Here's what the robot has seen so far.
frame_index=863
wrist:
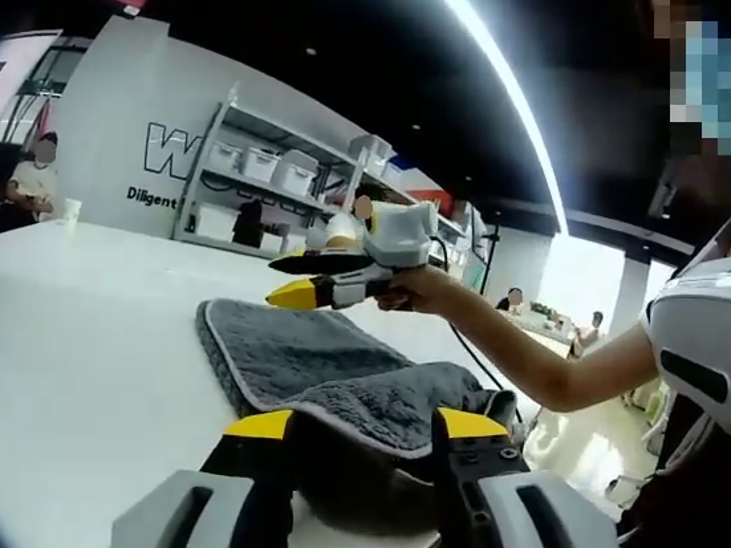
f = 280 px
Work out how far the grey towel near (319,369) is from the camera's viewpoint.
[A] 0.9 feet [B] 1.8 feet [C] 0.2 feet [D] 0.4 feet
A
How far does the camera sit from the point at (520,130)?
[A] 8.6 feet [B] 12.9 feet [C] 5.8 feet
A
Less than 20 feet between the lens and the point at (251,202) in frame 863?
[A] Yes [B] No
A
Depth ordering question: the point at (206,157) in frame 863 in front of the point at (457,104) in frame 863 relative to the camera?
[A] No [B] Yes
B
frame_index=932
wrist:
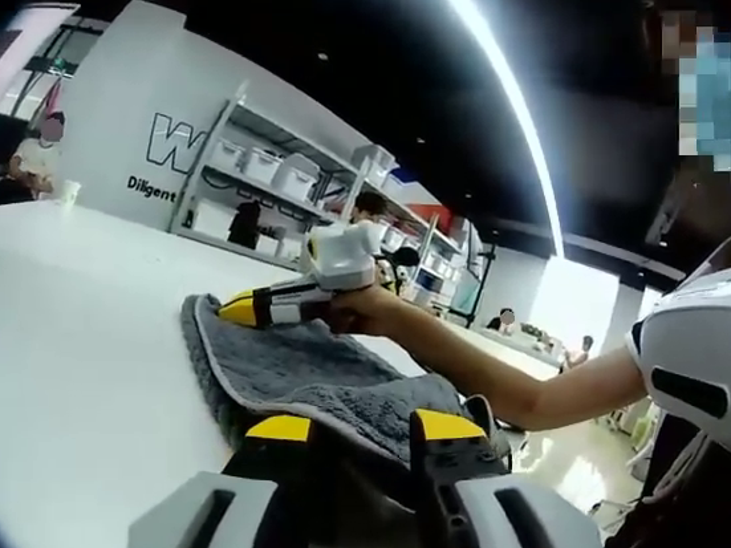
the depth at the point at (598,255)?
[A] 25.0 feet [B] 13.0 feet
B
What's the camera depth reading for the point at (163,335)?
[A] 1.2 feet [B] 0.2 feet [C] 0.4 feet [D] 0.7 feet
D
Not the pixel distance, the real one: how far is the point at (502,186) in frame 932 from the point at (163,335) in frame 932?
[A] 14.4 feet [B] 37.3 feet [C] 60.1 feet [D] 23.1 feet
A
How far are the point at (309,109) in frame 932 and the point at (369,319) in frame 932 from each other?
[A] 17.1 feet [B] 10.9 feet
B
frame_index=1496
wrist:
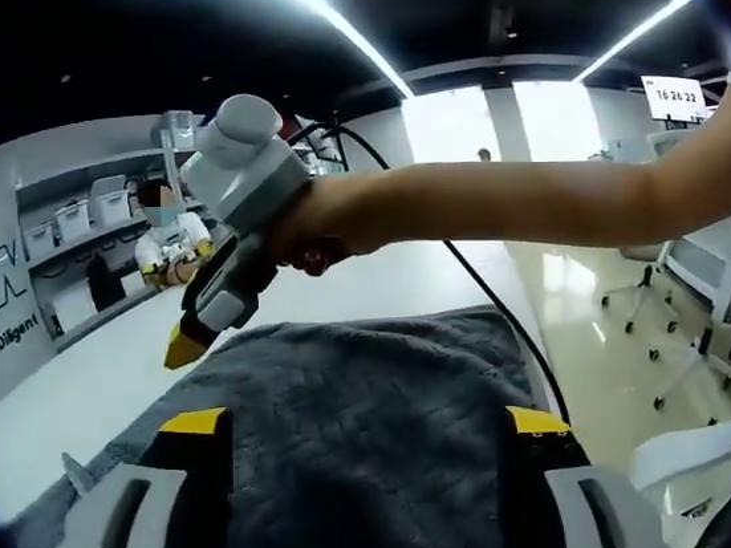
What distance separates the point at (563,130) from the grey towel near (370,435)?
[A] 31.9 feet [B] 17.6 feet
B
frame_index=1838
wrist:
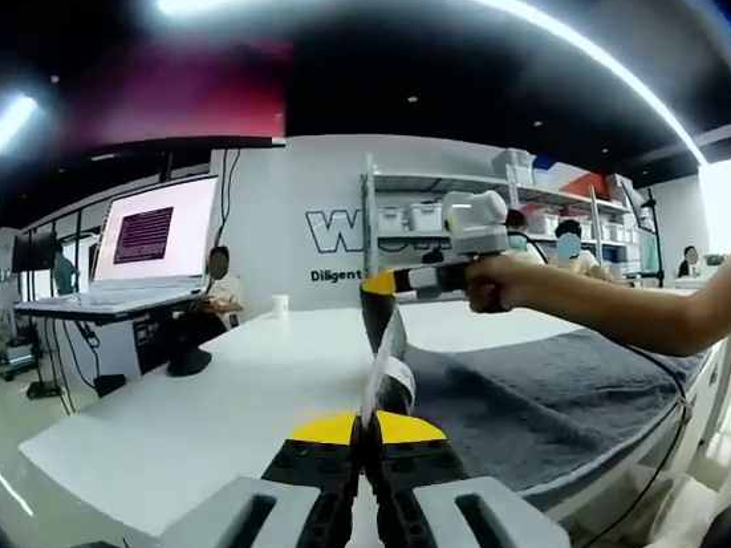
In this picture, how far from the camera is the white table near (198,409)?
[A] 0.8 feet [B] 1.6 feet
A
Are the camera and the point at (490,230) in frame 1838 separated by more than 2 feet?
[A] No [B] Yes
A
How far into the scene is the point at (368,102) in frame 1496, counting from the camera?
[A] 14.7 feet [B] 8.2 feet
A
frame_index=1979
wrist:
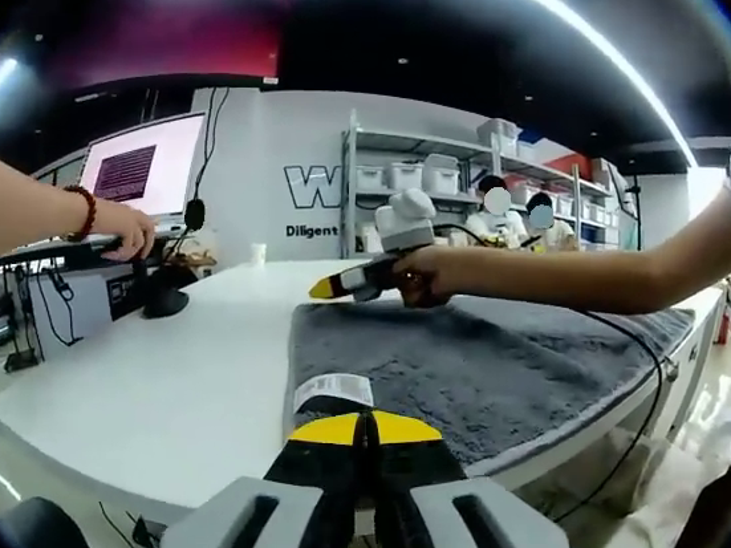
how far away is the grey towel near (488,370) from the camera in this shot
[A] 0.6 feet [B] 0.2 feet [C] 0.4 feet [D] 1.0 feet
A
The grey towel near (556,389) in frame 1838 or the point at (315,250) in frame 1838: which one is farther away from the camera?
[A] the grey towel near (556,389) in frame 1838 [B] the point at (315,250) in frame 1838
B
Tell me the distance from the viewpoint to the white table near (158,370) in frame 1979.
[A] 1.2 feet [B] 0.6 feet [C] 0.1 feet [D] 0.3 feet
B
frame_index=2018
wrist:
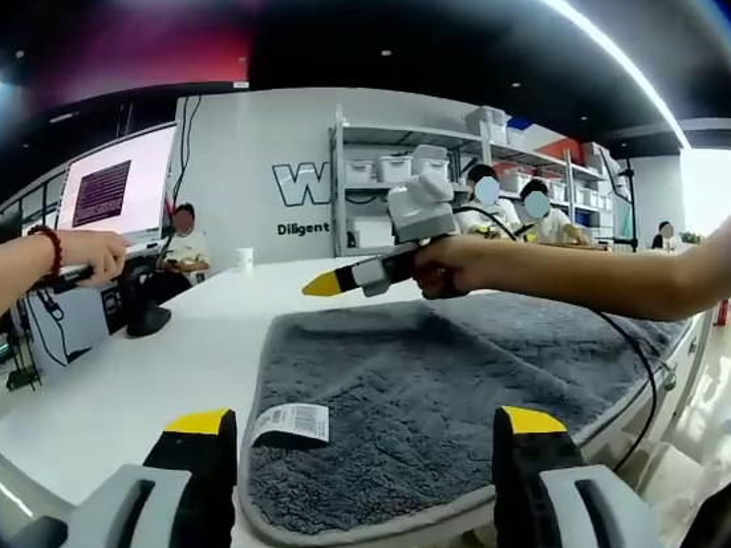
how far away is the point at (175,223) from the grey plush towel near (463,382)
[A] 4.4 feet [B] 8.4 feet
B
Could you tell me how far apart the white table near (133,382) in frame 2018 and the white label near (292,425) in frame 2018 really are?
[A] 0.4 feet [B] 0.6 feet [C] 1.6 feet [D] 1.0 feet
B
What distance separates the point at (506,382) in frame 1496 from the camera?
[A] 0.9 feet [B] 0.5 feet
B
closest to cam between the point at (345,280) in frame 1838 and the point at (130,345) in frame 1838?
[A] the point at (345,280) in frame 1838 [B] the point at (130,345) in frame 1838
B
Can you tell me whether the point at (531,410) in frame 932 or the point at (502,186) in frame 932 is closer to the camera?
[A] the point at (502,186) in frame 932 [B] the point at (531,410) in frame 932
B
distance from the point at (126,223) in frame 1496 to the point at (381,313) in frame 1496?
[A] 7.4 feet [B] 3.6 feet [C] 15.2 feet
A
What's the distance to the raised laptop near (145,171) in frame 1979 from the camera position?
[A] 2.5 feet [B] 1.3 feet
B
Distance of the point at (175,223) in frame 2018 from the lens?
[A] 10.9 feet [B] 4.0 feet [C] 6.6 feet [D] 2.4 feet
C
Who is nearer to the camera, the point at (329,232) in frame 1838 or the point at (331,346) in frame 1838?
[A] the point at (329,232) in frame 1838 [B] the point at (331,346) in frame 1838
B
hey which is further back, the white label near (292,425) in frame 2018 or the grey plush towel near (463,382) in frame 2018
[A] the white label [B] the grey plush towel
B
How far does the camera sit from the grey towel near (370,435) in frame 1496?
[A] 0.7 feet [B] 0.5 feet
B
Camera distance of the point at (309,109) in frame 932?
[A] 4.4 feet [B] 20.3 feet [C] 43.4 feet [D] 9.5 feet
D
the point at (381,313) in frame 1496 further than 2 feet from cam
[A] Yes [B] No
B
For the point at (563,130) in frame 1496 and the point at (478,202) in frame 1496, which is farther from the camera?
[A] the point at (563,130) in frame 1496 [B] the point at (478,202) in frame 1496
A
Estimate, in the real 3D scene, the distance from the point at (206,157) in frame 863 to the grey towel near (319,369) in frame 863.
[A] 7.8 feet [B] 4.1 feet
A
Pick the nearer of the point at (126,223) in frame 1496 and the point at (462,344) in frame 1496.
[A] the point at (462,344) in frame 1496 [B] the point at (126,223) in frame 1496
A
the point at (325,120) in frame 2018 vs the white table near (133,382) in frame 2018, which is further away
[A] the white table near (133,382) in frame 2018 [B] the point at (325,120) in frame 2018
B
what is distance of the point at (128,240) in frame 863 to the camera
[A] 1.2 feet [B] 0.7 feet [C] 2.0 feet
C
